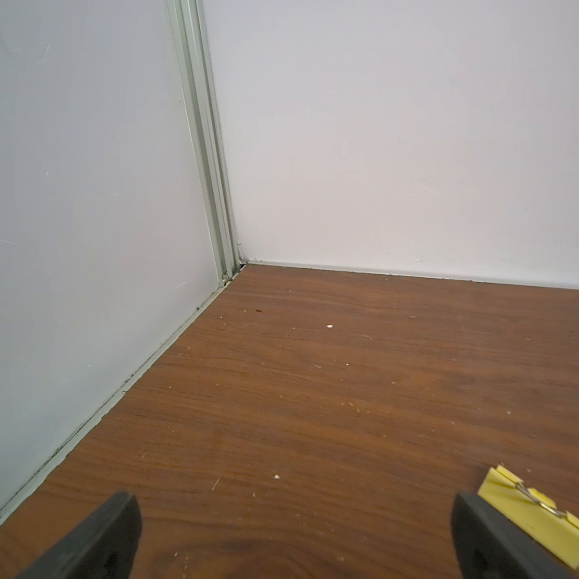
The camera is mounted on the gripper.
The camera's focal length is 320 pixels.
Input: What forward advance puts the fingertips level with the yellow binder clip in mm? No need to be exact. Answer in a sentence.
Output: Counting only the direction the gripper points, the yellow binder clip is ahead of the jaw tips by 48mm.
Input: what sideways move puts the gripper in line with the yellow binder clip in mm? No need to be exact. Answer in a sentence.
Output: The left-right offset of the yellow binder clip with respect to the end effector is 146mm to the right.
